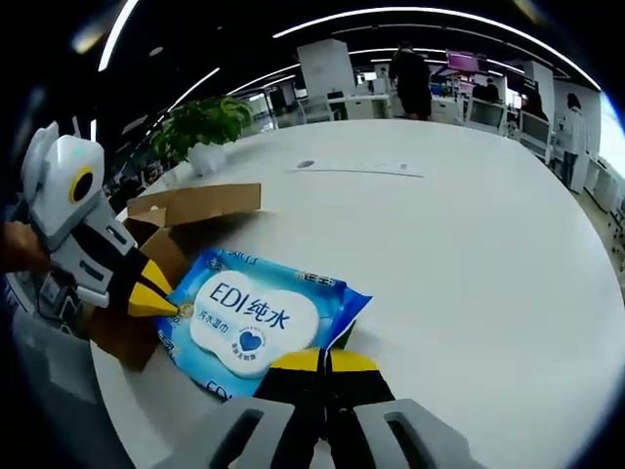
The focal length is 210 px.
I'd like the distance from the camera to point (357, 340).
approximately 0.145 m
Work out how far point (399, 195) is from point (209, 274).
approximately 0.259 m
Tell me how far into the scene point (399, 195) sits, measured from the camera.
approximately 0.273 m
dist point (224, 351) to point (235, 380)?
approximately 0.023 m
